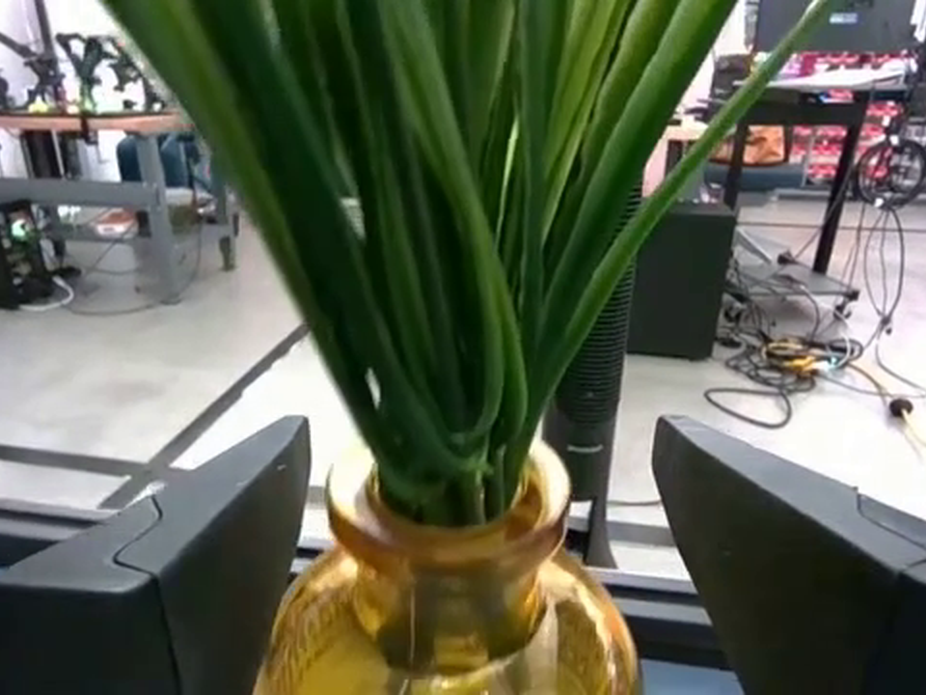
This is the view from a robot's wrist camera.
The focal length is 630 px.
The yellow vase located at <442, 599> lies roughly 1 inch from the fingertips.
